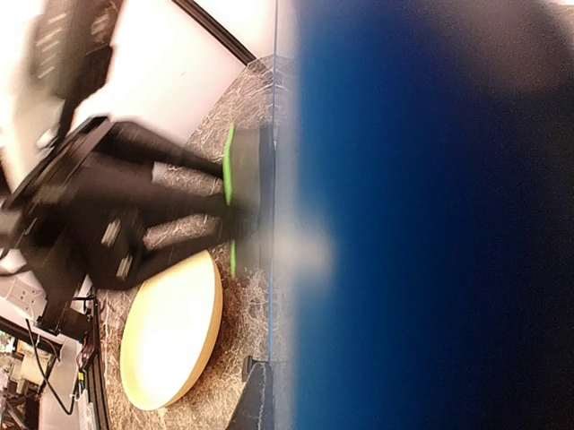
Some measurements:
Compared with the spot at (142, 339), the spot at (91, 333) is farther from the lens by 16.9 cm.
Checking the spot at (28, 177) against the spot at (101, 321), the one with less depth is the spot at (28, 177).
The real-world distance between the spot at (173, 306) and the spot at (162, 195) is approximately 27.2 cm.
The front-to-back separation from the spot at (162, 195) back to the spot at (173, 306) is 23.1 cm.
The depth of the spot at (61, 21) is 7.3 cm.
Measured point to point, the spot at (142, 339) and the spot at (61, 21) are 37.9 cm apart.
